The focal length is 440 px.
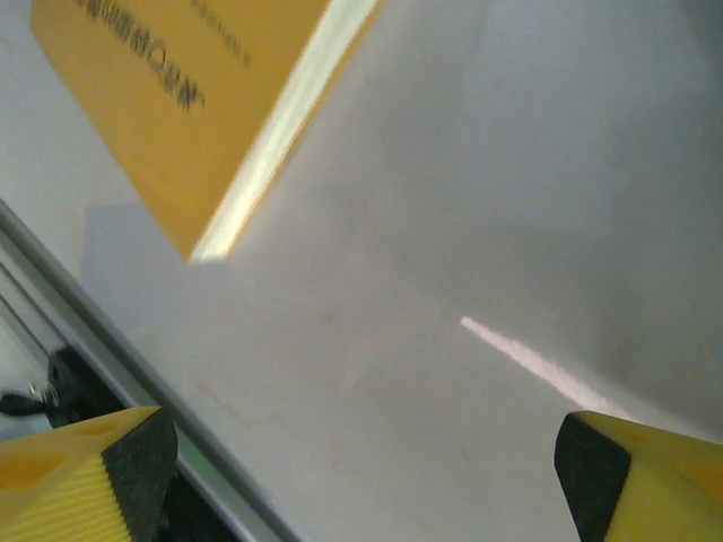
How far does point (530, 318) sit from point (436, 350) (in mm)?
29

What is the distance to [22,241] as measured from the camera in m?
0.289

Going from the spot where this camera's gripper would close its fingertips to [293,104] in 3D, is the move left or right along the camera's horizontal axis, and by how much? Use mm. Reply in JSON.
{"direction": "left", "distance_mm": 20}

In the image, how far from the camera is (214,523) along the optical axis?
215 millimetres

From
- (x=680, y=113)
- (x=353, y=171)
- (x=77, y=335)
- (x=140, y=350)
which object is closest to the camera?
(x=680, y=113)

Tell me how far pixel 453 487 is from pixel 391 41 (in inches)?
5.17

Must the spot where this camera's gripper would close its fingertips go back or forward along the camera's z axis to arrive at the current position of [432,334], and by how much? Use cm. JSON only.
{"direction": "forward", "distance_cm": 3.5}

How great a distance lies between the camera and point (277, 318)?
0.165m

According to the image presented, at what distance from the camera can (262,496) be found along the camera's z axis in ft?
0.638

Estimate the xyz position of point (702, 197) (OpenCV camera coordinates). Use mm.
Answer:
(69, -14, 88)

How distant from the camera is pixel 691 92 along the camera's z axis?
8.5 cm

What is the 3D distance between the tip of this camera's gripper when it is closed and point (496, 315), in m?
0.047

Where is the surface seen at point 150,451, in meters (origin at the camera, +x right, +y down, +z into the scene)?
(-0.040, 0.035, 0.085)

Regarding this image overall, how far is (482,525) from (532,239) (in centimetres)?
8.9

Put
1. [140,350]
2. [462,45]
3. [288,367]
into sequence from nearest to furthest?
[462,45] → [288,367] → [140,350]

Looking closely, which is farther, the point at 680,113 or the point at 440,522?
the point at 440,522

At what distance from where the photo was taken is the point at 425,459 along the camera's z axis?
14.0 cm

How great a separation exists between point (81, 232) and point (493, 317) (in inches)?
8.74

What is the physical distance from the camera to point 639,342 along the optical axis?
0.099 meters

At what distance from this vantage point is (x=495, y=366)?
0.120 meters

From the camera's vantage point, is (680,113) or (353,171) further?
(353,171)

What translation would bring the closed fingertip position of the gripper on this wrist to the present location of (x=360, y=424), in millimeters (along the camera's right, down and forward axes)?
(-1, 19, 59)

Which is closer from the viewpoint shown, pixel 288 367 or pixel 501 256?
pixel 501 256

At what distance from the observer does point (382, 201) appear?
0.129m

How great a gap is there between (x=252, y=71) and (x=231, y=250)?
2.68 inches

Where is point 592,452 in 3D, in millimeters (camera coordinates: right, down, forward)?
(43, 34, 81)

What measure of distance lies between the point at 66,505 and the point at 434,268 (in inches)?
3.72
